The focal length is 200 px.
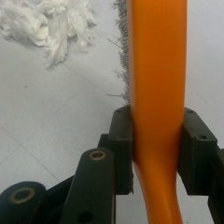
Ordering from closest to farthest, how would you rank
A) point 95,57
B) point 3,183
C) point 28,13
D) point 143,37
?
point 143,37
point 3,183
point 95,57
point 28,13

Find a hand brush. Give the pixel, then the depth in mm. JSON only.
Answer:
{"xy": [157, 70], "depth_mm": 79}

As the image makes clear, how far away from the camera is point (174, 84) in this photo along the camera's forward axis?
0.08 metres

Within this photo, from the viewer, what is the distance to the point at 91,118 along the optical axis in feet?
0.67

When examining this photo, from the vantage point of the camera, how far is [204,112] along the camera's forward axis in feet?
0.64

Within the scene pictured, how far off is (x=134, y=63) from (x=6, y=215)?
64mm

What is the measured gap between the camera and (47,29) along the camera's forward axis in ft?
0.89

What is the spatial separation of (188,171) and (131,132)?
27mm

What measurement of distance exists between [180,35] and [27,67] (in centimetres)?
20.9

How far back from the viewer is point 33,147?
0.20 metres

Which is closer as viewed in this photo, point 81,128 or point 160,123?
point 160,123

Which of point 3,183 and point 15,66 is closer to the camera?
point 3,183

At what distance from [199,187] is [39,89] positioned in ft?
0.64

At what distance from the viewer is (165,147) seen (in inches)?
3.37

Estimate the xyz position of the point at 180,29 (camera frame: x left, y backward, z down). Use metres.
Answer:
(-0.027, -0.076, -0.032)

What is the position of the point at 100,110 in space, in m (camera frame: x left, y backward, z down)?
(0.011, -0.208, -0.001)

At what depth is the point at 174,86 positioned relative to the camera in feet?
0.26

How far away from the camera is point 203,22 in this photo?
0.26 meters
